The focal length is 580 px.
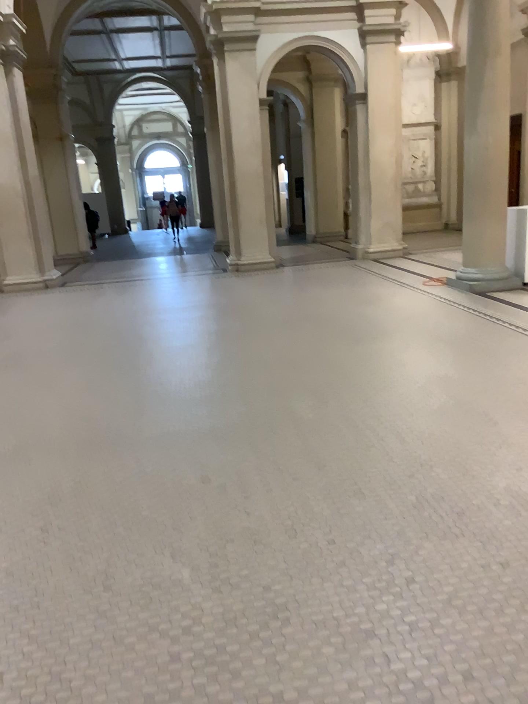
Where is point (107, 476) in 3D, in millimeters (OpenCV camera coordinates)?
(-869, 734, 3266)

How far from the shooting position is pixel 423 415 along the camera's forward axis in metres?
3.81

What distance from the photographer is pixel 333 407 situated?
4.04 m

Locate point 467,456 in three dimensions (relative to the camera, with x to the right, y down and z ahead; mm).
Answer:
(1121, 615, 3203)

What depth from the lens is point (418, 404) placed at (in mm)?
4000

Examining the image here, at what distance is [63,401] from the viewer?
452 centimetres

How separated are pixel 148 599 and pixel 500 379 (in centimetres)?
315

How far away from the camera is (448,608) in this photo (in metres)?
2.10

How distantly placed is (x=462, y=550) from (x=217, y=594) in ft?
3.34

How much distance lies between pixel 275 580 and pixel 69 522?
1.11 metres

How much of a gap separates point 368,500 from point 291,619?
0.88m

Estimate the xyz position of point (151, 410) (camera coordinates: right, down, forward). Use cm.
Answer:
(-81, 47, 422)

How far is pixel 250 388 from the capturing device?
178 inches

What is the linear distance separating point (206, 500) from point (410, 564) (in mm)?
1053

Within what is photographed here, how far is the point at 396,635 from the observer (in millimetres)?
1979

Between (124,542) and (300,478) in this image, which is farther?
(300,478)

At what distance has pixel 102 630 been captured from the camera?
2.11 metres

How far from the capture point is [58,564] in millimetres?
2510

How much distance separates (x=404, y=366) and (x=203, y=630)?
10.4 ft
